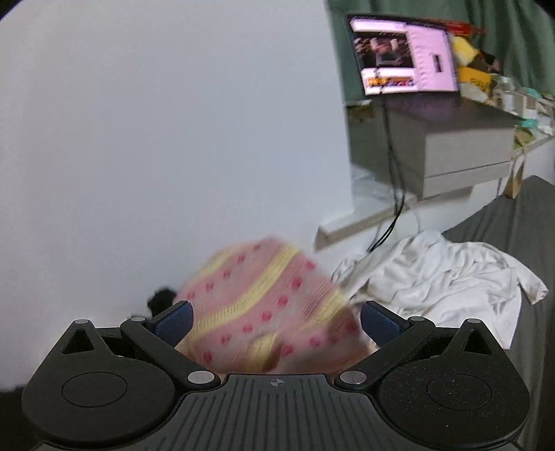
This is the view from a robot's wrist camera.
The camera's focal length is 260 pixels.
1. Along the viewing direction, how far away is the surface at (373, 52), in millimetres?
It's roughly 418 mm from the lens.
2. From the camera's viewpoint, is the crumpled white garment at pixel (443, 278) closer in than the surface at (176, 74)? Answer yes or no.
No
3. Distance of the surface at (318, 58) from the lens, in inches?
Approximately 10.9 in.
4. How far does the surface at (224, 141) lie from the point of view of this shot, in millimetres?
It's 310 mm away.
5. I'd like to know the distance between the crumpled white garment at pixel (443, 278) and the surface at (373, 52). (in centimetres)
Somewhere around 45.2 cm.
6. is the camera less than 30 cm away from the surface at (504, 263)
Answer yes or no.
No
